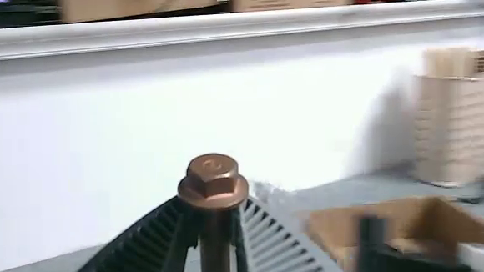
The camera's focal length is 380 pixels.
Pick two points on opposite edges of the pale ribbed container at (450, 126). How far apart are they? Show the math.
True size ≈ 21.4 cm
Edge pixels: (448, 48), (448, 186)
Apparent size = 186 − 48 = 138 px
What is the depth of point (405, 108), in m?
0.646
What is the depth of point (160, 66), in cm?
46.9
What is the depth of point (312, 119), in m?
0.573
